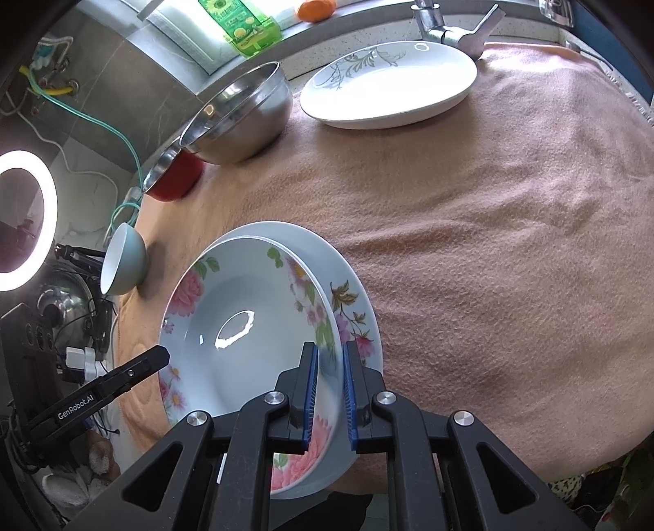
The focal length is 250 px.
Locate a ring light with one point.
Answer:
(24, 220)

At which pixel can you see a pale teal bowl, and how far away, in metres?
[122,261], 0.246 metres

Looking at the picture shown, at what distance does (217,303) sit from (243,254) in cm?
5.1

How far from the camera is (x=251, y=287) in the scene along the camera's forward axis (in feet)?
0.571

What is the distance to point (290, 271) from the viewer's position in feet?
0.480

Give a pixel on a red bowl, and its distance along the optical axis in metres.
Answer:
[176,175], 0.264 metres

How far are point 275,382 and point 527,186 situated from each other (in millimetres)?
220

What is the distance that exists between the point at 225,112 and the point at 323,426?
350 mm

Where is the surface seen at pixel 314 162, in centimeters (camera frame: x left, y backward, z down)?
(1.2, -20.3, -10.6)

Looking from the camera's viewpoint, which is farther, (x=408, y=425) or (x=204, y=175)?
(x=204, y=175)

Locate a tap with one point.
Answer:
(449,29)

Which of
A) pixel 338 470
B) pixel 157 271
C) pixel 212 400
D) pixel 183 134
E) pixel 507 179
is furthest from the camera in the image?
pixel 157 271

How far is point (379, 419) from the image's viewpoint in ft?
0.234

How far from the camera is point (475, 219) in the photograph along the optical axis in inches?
5.41

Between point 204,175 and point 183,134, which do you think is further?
point 204,175

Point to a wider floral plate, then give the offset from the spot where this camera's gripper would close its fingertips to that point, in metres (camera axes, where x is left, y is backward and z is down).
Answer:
[351, 302], offset (-0.011, -0.005, -0.026)

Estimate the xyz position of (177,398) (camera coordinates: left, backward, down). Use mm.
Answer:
(128, -170, 97)

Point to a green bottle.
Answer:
(245,29)

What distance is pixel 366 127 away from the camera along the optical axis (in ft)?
0.559

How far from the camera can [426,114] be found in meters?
0.149

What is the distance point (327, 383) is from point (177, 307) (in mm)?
151

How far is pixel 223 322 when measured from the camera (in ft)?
0.619

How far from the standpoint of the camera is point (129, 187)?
20.72 inches
